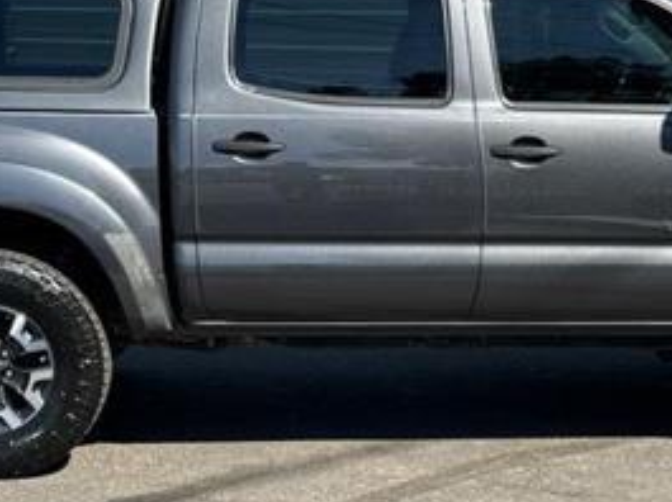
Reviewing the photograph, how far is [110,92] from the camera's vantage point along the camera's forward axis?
19.0 feet

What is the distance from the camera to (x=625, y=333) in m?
6.02

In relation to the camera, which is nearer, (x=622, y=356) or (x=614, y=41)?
(x=614, y=41)

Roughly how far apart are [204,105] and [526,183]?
4.05ft

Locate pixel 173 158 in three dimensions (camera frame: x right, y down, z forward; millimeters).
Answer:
(-599, -342, 5772)

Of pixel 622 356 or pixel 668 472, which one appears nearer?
pixel 668 472

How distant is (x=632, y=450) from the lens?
629 cm

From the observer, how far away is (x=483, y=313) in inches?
233

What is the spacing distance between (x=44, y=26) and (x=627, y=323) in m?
2.49

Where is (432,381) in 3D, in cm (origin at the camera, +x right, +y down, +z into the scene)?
(47, 63, 752)

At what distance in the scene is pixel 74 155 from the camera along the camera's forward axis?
573 centimetres

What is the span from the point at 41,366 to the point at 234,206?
94 cm

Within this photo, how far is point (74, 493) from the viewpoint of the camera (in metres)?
5.75

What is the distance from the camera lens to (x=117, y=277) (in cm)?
579

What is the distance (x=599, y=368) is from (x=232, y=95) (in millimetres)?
2849

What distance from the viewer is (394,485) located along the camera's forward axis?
5.81 meters

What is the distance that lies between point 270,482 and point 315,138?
131 centimetres

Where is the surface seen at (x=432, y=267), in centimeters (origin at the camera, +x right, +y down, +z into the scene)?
(36, 6, 584)

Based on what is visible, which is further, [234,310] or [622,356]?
[622,356]

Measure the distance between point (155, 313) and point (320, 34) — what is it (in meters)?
1.24

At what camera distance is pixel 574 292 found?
19.3 ft
